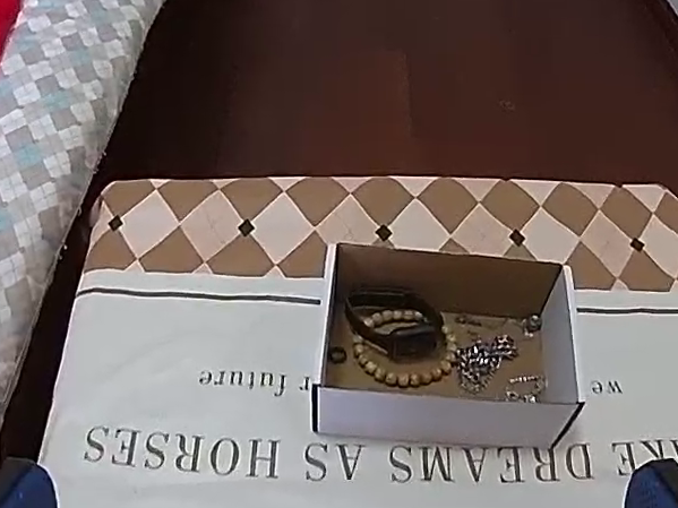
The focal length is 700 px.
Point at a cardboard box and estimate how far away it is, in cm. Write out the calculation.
Pixel: (486, 286)
Opposite edges: (442, 445), (461, 255)
Size in the image = sqrt((461 - 442)^2 + (445 - 255)^2) = 191 px
True size: about 14.2 cm
Depth = focal length * true size / size in the image = 700 * 14.2 / 191 = 52.0 cm
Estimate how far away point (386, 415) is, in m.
0.458
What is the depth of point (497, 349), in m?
0.535
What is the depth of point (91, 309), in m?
0.551
